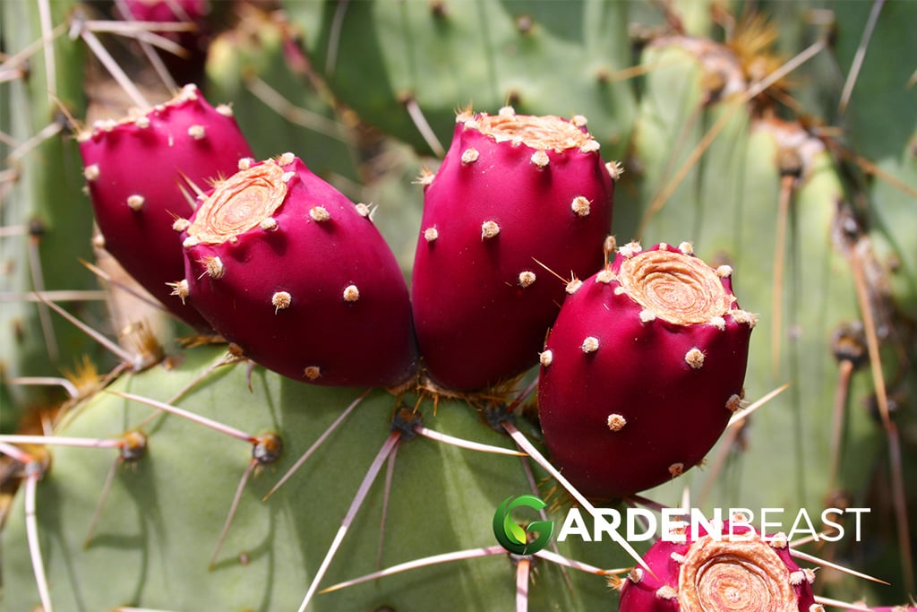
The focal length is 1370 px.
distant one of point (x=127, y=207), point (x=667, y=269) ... point (x=127, y=207)
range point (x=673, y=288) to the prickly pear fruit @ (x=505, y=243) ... 4 centimetres
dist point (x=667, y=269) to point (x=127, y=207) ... 13 centimetres
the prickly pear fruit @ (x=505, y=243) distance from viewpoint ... 30 centimetres
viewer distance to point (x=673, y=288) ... 28 centimetres
